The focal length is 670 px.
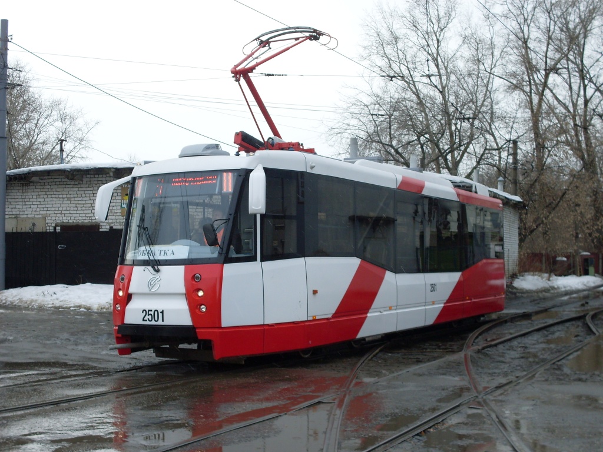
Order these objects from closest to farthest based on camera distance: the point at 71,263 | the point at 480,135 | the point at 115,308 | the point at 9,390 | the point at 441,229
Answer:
1. the point at 9,390
2. the point at 115,308
3. the point at 441,229
4. the point at 71,263
5. the point at 480,135

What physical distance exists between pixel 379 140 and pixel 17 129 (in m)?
21.2

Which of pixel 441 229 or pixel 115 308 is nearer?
pixel 115 308

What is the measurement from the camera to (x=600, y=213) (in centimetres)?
3881

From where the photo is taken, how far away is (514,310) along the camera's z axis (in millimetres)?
18953

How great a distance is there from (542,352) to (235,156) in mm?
5881

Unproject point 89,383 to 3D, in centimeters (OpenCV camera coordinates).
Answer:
(-250, 186, 790)

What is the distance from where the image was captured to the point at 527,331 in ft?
42.8

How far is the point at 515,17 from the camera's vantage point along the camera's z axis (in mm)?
34562

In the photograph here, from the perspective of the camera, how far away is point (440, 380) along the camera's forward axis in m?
8.25

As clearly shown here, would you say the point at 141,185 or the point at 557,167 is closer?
the point at 141,185

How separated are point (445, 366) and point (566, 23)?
30.2 metres

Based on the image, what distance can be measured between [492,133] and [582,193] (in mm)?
5557

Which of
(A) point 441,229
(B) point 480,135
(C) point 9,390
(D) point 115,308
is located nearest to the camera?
(C) point 9,390

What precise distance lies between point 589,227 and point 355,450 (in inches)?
1381

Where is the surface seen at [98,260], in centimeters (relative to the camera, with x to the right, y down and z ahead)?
(-571, 97, 1886)

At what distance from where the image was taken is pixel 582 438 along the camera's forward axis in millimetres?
5559

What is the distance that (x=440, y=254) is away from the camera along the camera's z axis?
42.0 feet

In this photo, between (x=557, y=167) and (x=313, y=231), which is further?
(x=557, y=167)

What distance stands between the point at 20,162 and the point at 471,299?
32.7m

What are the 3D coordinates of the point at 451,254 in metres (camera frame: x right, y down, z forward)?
(2.95, 0.56, 13.20)

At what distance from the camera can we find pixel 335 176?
9.84 meters

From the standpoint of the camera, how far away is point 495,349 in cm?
1101
